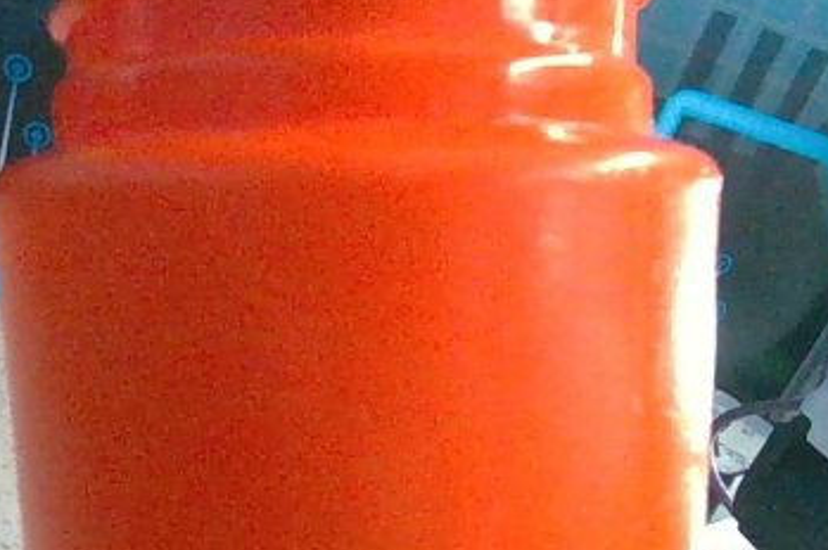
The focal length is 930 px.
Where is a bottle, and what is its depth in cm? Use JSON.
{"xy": [347, 408], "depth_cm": 4.9}
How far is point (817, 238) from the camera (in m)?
0.735
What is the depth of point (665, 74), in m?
0.643
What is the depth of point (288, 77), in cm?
5.0
